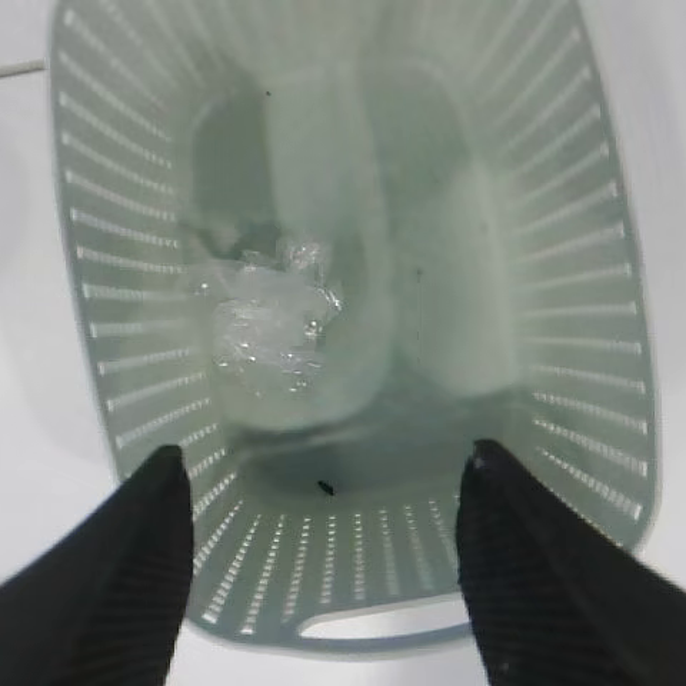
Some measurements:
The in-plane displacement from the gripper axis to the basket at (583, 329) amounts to 88 millimeters to the right and 27 millimeters down.
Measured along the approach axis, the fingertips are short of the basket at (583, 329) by 107 millimeters.
